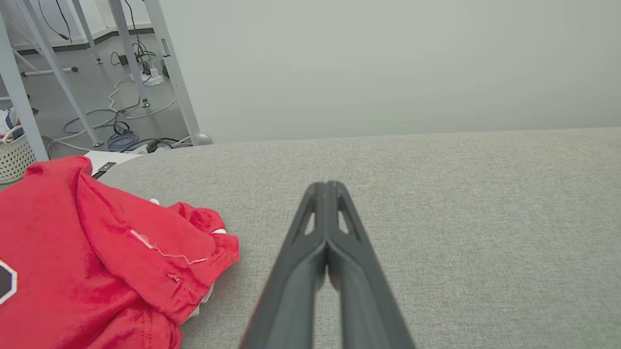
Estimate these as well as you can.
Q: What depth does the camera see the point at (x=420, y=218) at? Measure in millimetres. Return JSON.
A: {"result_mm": 308}
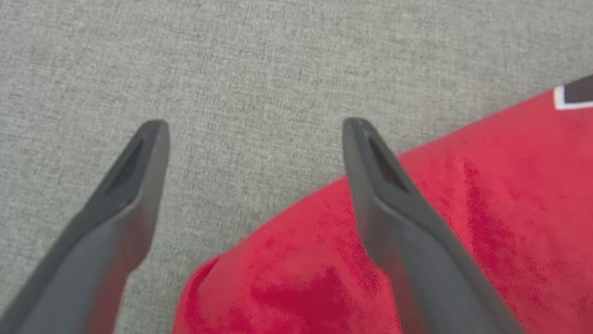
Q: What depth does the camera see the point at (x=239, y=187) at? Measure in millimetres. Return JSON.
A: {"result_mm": 145}
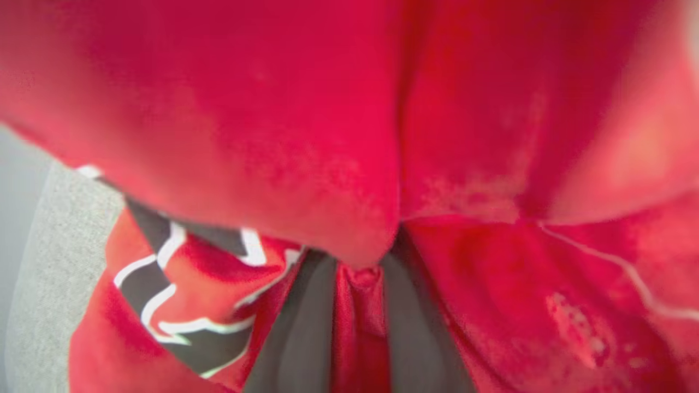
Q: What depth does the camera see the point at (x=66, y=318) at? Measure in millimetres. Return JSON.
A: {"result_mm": 114}
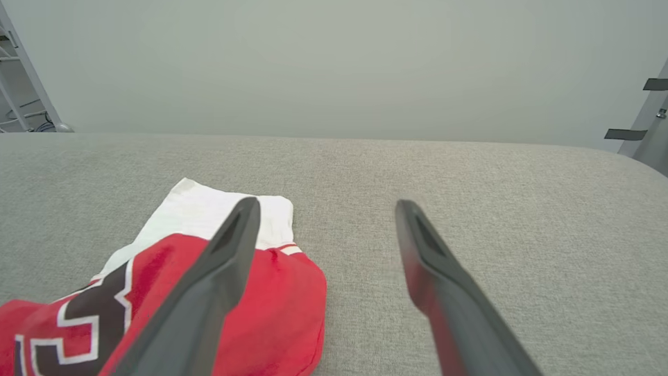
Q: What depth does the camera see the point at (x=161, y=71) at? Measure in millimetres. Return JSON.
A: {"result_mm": 637}
